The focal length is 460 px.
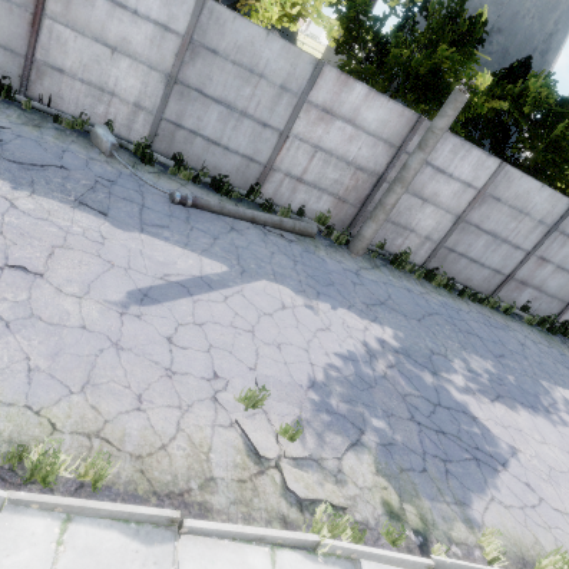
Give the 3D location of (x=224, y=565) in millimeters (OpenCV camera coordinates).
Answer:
(-569, 2589, 4202)

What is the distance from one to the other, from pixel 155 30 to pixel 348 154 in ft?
18.2

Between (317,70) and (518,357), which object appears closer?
(317,70)

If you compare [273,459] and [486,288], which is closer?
[273,459]

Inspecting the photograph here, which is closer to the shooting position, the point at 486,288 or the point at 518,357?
the point at 518,357

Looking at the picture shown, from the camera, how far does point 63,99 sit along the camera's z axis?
10521mm

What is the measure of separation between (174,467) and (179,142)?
884cm

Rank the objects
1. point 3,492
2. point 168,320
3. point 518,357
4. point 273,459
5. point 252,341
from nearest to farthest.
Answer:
point 3,492 < point 273,459 < point 168,320 < point 252,341 < point 518,357

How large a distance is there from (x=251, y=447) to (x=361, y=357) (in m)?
3.55

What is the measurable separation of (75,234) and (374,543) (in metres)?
6.05

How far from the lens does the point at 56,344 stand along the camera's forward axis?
523cm

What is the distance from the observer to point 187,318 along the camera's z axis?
6841 mm

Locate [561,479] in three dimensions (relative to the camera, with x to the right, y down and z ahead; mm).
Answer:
(4878, 3466, 8511)

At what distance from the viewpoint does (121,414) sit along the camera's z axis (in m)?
4.93

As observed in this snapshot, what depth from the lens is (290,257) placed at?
34.5 feet

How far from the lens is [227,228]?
10089mm

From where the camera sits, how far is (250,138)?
11.7 m

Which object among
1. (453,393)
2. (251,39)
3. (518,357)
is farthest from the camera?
(518,357)

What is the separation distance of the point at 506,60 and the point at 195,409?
86.9m

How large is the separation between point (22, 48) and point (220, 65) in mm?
4396

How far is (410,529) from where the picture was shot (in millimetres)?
5742

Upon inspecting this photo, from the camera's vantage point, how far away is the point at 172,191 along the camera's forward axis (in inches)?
404

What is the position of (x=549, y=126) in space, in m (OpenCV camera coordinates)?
(8.21, -4.92, 14.90)
